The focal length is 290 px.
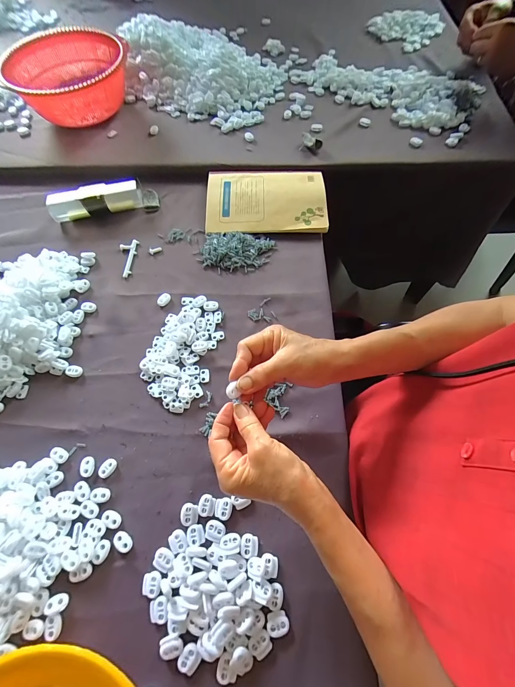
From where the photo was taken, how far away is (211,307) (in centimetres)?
44.0

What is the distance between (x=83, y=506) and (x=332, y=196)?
2.123 feet

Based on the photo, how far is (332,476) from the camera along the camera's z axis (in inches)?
13.20

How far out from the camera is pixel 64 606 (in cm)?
29.9

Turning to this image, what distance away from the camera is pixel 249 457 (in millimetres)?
248

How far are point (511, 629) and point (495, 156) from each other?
2.360ft

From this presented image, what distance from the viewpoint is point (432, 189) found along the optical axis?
1.855ft

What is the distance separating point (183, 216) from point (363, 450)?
48.5 centimetres

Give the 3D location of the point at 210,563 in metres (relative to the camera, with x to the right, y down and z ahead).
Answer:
(-0.049, 0.232, 0.305)

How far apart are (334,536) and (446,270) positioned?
0.758 meters

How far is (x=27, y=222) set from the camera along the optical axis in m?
0.529

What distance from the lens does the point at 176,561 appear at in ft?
1.013

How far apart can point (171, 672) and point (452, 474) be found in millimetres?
320

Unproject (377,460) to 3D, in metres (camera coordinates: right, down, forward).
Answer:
(0.133, 0.129, 0.321)

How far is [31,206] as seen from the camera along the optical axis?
1.793 feet

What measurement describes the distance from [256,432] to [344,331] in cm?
77.3

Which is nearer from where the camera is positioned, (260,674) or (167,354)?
(260,674)

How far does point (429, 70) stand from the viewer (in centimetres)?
65.5

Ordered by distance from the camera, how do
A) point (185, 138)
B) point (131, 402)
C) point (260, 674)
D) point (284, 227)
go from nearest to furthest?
point (260, 674) < point (131, 402) < point (284, 227) < point (185, 138)

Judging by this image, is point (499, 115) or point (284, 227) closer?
point (284, 227)

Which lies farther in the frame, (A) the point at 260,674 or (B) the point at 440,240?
(B) the point at 440,240

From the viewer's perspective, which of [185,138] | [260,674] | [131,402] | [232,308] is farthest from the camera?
[185,138]

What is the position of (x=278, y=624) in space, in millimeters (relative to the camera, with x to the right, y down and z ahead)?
(20, 278, 287)
